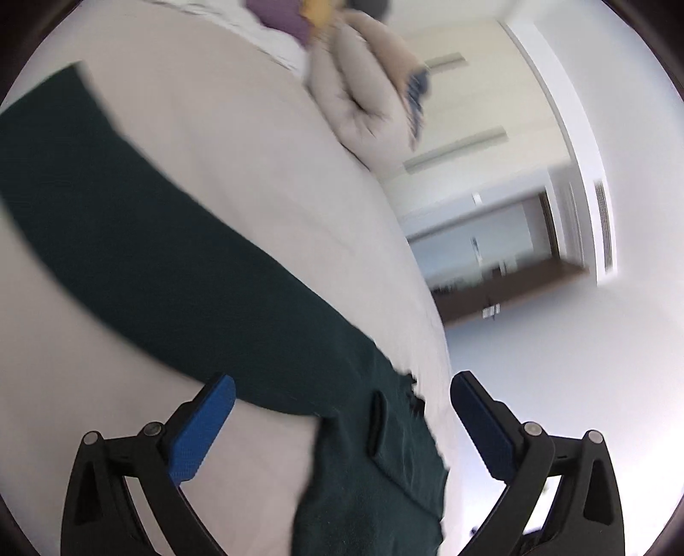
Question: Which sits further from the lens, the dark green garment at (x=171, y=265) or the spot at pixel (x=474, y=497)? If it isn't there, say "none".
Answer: the spot at pixel (x=474, y=497)

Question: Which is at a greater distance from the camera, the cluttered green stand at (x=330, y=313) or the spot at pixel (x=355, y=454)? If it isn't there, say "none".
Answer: none

